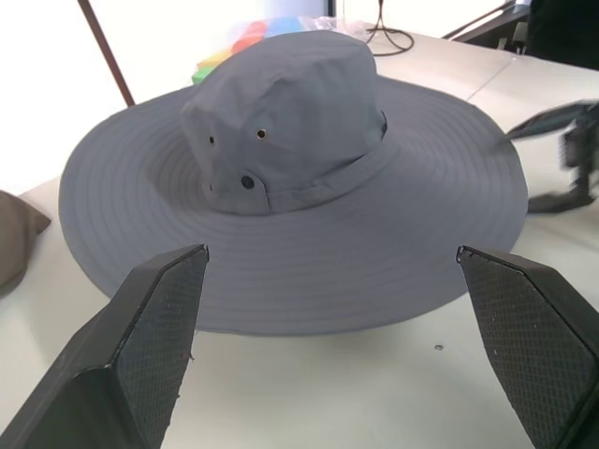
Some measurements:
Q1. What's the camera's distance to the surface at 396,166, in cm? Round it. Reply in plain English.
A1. Maybe 25 cm.

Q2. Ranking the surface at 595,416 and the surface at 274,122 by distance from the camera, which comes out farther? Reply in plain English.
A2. The surface at 274,122 is further.

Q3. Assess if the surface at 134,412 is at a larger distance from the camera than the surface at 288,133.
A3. no

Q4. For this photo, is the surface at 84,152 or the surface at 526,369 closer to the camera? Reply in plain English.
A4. It looks like the surface at 526,369 is nearer.

